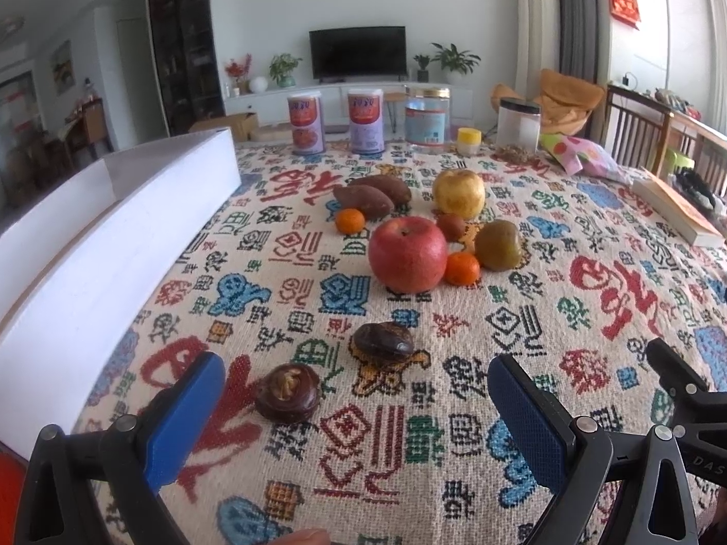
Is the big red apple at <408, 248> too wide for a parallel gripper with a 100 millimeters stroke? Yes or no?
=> no
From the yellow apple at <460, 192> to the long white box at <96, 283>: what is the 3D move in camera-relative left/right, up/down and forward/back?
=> left by 336 millimeters, down by 96 millimeters, back by 129 millimeters
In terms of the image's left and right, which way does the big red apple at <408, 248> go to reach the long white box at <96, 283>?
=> left
